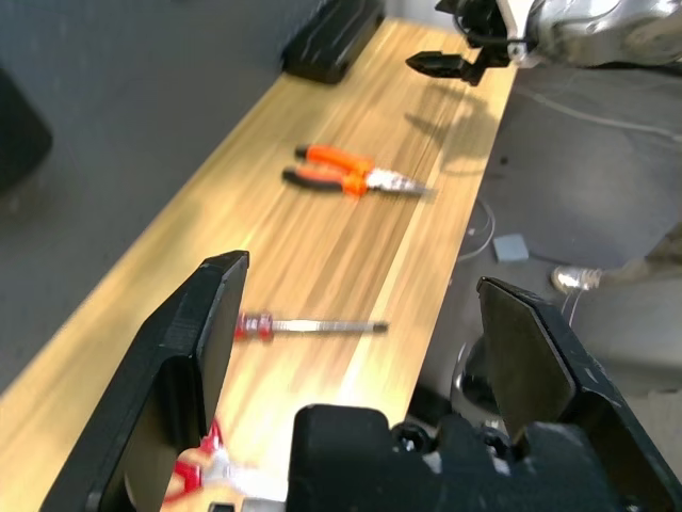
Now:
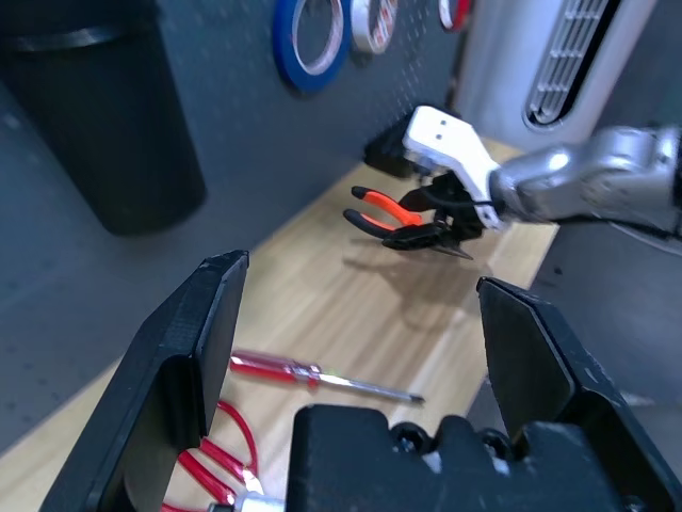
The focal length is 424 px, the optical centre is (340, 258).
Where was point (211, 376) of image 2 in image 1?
on the gripper
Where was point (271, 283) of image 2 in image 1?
[200, 229]
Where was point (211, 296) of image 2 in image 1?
on the gripper
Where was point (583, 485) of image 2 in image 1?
on the gripper
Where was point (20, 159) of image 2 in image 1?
out of view
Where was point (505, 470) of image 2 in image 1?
on the gripper
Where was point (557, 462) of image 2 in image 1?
on the gripper
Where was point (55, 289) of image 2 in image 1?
out of view
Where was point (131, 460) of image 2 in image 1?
on the gripper
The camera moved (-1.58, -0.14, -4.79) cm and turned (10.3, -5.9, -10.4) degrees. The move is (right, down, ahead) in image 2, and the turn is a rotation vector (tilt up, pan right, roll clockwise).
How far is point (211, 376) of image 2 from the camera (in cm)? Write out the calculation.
Same point in image 1: it moves with the camera, so can't triangulate
Depth ~ 9.1 cm
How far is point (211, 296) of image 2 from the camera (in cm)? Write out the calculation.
Same point in image 1: it moves with the camera, so can't triangulate
Depth ~ 9.5 cm
